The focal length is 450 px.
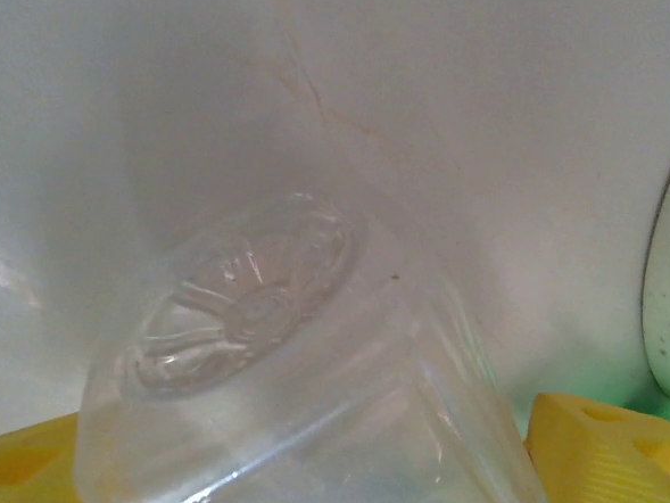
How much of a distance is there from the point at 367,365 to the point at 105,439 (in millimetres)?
61

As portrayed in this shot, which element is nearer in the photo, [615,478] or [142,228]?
[615,478]

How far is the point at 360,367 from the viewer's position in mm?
113

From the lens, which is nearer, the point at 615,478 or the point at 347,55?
the point at 615,478

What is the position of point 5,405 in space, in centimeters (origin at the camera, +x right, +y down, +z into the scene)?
(-7.2, 3.4, 9.8)

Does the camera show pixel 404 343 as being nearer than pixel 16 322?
No

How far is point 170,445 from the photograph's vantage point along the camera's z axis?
0.291 feet

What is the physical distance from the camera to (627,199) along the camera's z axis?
0.446 feet

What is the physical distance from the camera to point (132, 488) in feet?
0.27

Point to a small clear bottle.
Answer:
(241, 307)

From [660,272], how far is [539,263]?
0.05 m

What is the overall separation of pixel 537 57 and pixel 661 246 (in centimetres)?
8.0

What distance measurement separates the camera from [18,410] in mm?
99

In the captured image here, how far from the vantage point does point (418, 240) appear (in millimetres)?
116

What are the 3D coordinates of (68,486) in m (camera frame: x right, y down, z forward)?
(-0.038, 0.034, 0.064)

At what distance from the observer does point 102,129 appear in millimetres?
84

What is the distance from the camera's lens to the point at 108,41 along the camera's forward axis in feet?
0.26

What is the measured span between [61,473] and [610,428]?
0.277 feet
